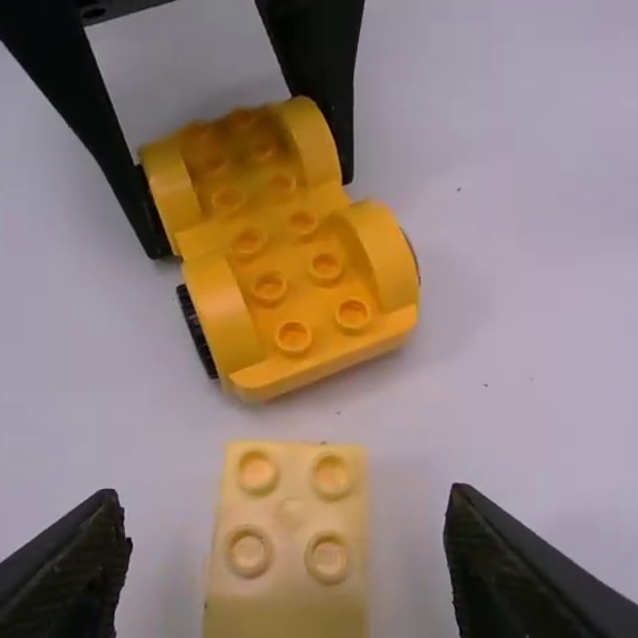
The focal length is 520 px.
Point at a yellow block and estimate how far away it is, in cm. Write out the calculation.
Position in the image: (290, 538)
Edges: (213, 539), (367, 539)
Apparent span = 367 - 213 = 154 px
Physical span ~ 3.2 cm
Depth = focal length * physical span / apparent span = 520 * 3.2 / 154 = 10.8 cm
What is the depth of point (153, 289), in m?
0.167
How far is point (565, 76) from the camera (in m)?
0.218
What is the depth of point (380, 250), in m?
0.132
